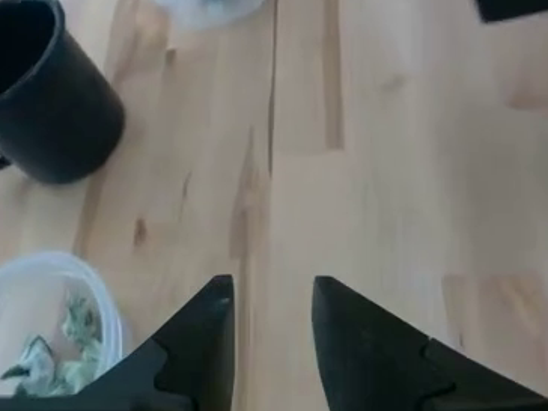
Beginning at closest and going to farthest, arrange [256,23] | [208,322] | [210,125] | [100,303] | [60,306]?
[208,322] → [100,303] → [60,306] → [210,125] → [256,23]

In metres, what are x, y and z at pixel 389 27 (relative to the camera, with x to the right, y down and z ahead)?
(0.074, -0.116, 0.327)

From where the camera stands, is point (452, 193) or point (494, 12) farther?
point (452, 193)

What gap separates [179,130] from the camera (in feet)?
1.089

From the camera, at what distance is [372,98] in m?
0.305

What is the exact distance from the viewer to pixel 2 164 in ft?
1.099

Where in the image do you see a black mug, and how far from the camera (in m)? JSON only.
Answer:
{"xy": [30, 85], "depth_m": 0.262}

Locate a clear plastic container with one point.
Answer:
(23, 331)

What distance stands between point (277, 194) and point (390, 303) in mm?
89

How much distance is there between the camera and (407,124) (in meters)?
0.290

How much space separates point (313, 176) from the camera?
0.949ft

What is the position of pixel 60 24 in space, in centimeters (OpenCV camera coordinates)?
(-12.5, -10.6, 27.5)

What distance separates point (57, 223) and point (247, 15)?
206 millimetres

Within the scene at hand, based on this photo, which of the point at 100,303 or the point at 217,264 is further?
the point at 217,264

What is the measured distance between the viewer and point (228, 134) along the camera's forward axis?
0.320m

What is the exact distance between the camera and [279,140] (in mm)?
307

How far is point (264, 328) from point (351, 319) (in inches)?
6.96

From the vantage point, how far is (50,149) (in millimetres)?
303

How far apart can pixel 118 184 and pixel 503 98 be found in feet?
0.789
